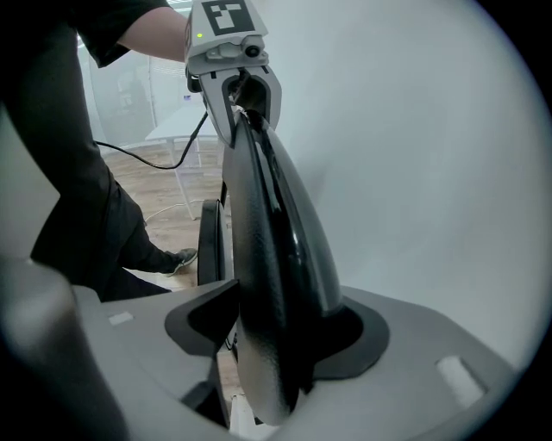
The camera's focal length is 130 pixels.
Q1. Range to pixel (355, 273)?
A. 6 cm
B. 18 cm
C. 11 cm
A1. B.

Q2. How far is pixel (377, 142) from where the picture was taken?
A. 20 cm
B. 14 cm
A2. B.

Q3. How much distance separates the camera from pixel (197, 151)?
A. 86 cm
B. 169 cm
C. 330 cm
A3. B.

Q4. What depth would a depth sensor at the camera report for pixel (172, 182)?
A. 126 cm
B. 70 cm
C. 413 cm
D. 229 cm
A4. A.

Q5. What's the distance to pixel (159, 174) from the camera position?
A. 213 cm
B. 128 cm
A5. B.

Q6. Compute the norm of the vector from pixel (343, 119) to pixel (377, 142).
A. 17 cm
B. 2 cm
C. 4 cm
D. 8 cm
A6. D.

